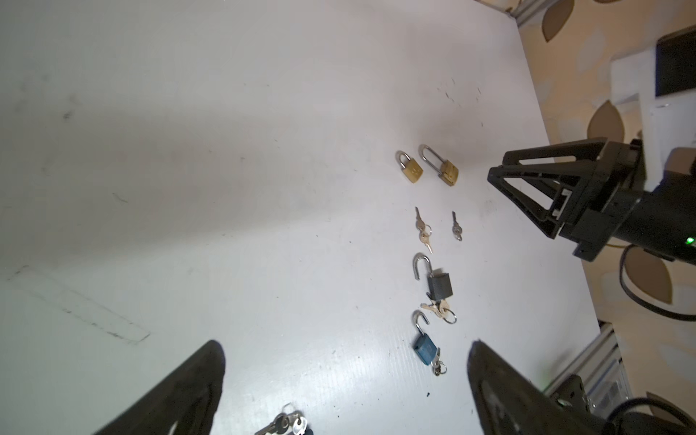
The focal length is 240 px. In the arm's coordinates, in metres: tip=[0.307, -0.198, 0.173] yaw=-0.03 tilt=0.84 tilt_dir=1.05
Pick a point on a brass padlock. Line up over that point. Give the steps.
Brass padlock: at (448, 171)
Spot straight below the gripper: (266, 314)
Offset right in the picture ≈ 0.247 m
Offset up in the picture ≈ 0.178 m
Picture right, in the arm's axes = (cos(yaw), sin(yaw)) = (cos(-0.03), sin(-0.03)) = (1.000, -0.030)
Picture up, in the arm's axes = (-sin(yaw), cos(yaw)) = (0.030, 1.000)
Move = offset right × picture right + offset up × picture up = 0.247 × (1.000, -0.030) + 0.178 × (0.030, 1.000) = (0.252, 0.171) m
Goal = tip + move = (0.307, -0.198) + (0.252, 0.171) = (0.559, -0.027) m
Length of the move = √(0.252² + 0.171²) = 0.305 m
Lined up before moving (within 0.02 m)? 0.305 ≥ 0.02, so no
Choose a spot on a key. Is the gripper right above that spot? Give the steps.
Key: at (455, 227)
Spot straight below the gripper: (266, 314)
Offset right in the picture ≈ 0.266 m
Offset up in the picture ≈ 0.102 m
Picture right, in the arm's axes = (cos(yaw), sin(yaw)) = (cos(-0.03), sin(-0.03)) = (1.000, -0.030)
Picture up, in the arm's axes = (-sin(yaw), cos(yaw)) = (0.030, 1.000)
Move = offset right × picture right + offset up × picture up = 0.266 × (1.000, -0.030) + 0.102 × (0.030, 1.000) = (0.269, 0.094) m
Goal = tip + move = (0.307, -0.198) + (0.269, 0.094) = (0.576, -0.104) m
Length of the move = √(0.269² + 0.094²) = 0.285 m
Lined up (within 0.02 m)? 0.285 ≥ 0.02, so no
